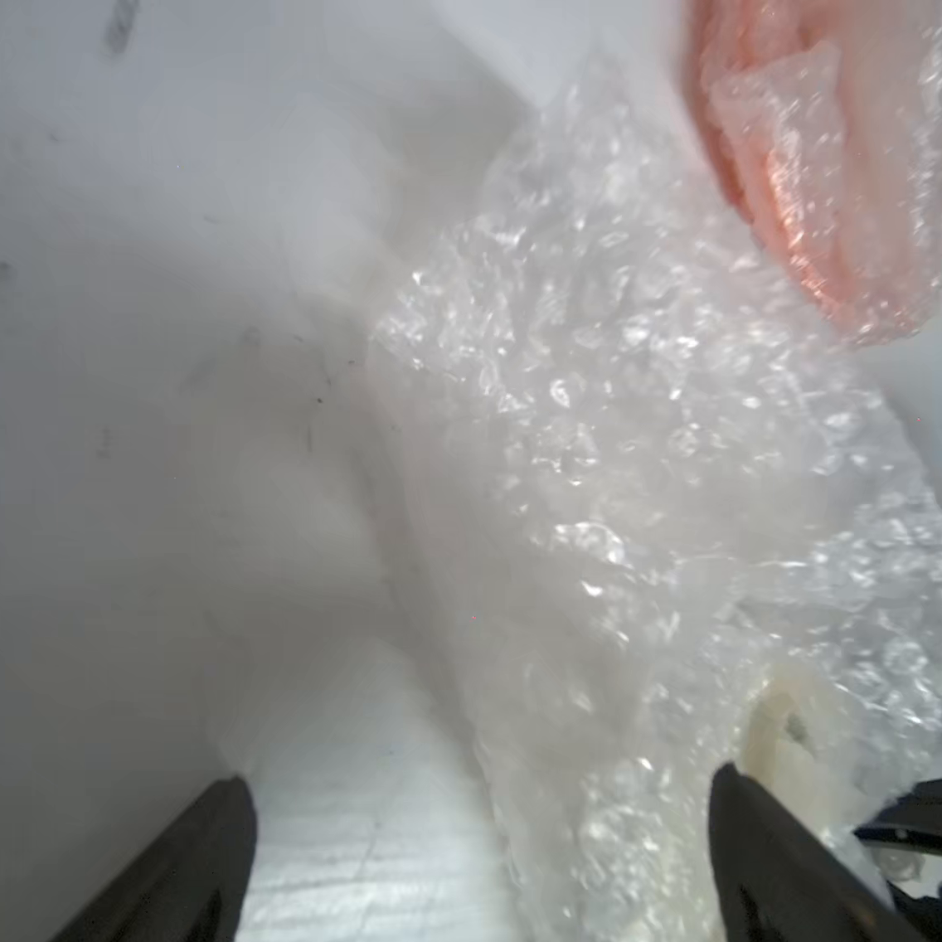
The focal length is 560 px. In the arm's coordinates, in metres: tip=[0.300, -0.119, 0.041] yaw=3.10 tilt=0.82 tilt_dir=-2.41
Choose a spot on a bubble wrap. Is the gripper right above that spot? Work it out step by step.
Bubble wrap: at (889, 115)
Going straight down, the gripper lands at: (399, 752)
Error right in the picture ≈ 0.132 m
Error up in the picture ≈ 0.157 m
Picture right, in the arm's axes = (cos(yaw), sin(yaw)) = (cos(3.10), sin(3.10)) = (-0.999, 0.042)
Picture up, in the arm's axes = (-sin(yaw), cos(yaw)) = (-0.042, -0.999)
Move = error right · picture right + error up · picture up = 0.132 · (-0.999, 0.042) + 0.157 · (-0.042, -0.999) = (-0.138, -0.151) m
Target = tip + move = (0.300, -0.119) + (-0.138, -0.151) = (0.162, -0.270) m
Length of the move = √((-0.138)² + (-0.151)²) = 0.205 m
Lined up (within 0.02 m)? 0.205 ≥ 0.02, so no
